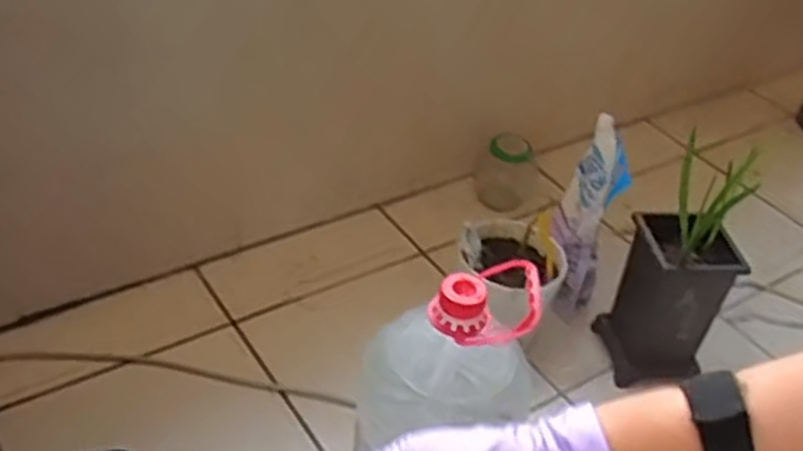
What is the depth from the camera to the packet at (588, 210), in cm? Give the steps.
Opposite edges: (618, 134), (556, 306)
Real size across the line of sight ~ 24.7 cm
Size in pixels = sqrt((618 - 556)**2 + (306 - 134)**2) = 183 px
Focal length ~ 860 px
Distance from the camera = focal length * real size / size in pixels = 860 * 24.7 / 183 = 116.1 cm
